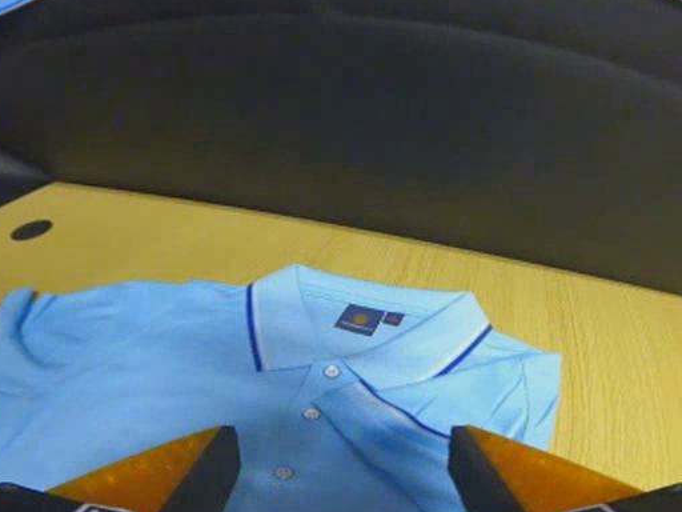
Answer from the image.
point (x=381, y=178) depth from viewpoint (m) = 0.379
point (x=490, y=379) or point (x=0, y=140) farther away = point (x=0, y=140)
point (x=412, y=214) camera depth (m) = 0.396
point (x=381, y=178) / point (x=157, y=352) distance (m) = 0.252
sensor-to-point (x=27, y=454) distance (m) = 0.191
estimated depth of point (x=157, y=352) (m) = 0.279
